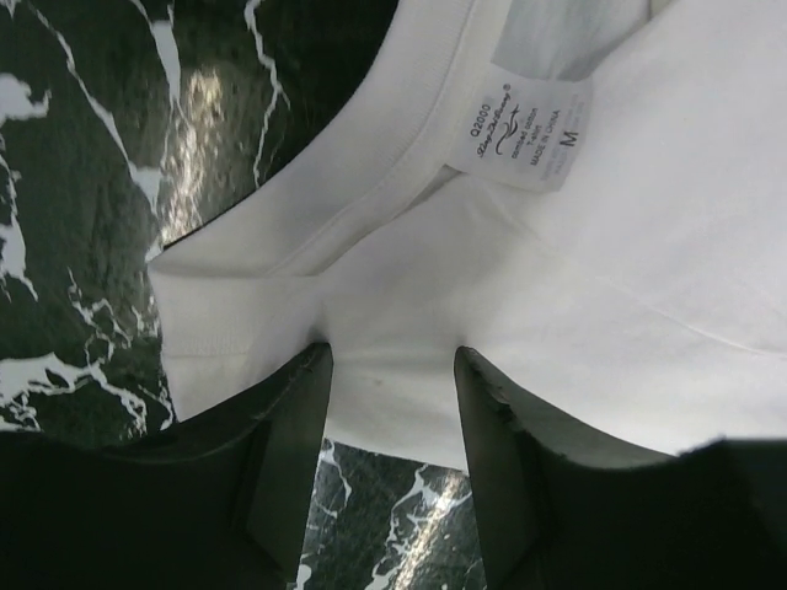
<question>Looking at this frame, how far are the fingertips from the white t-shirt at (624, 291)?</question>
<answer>approximately 0.077 metres</answer>
